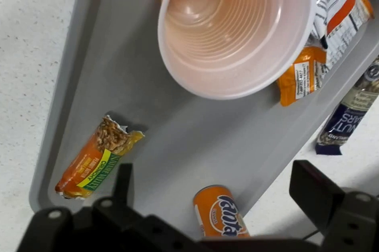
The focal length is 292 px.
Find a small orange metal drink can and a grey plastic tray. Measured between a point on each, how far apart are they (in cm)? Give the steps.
Small orange metal drink can: at (219, 211), depth ≈ 37.4 cm
Grey plastic tray: at (210, 139), depth ≈ 36.8 cm
Offset across the image ≈ 9.2 cm
Depth offset = 37.4 - 36.8 = 0.6 cm
Straight-line distance = √(offset across the image² + depth offset²) = √(9.2² + 0.6²) = 9.2 cm
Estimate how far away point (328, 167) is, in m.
0.432
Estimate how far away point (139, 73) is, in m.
0.304
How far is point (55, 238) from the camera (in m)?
0.093
